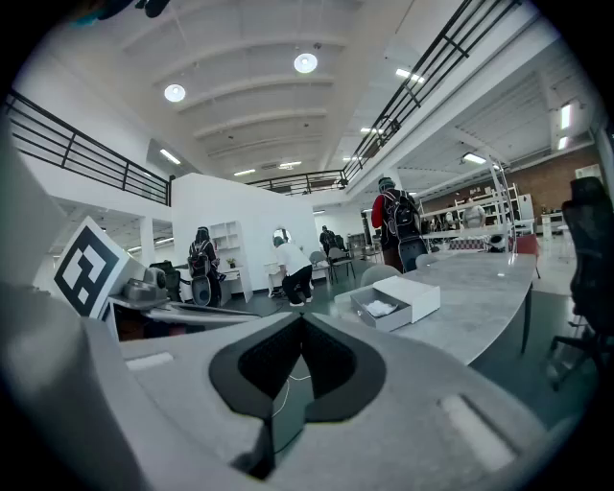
In the actual world, the spot at x=213, y=125 is how far from the spot at x=194, y=128 (m)? Tell me briefly.
Answer: roughly 0.73 m
Who's closer to the camera, the spot at x=308, y=157 or the spot at x=222, y=219? Tell me briefly.
Answer: The spot at x=222, y=219 is nearer.
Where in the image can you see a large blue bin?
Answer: The camera can't see the large blue bin from here.
So how far away from us is the box at x=395, y=303 in this picture (m)? Tell me briefly.
Answer: The box at x=395, y=303 sits about 0.46 m away.
